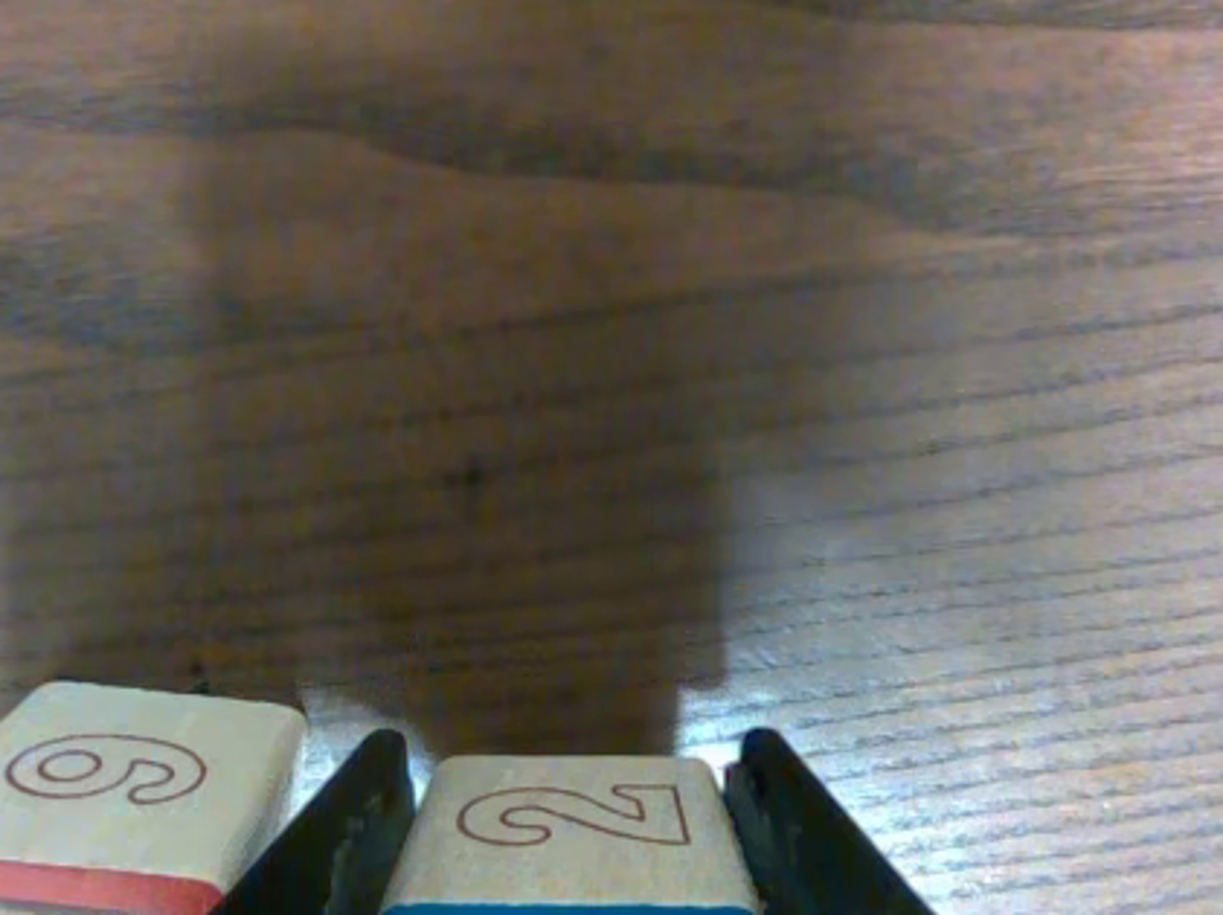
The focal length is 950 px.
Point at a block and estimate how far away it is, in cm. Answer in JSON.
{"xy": [567, 878], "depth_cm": 7.1}
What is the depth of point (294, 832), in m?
0.072
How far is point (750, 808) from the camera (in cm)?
8.0
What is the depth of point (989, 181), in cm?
9.7
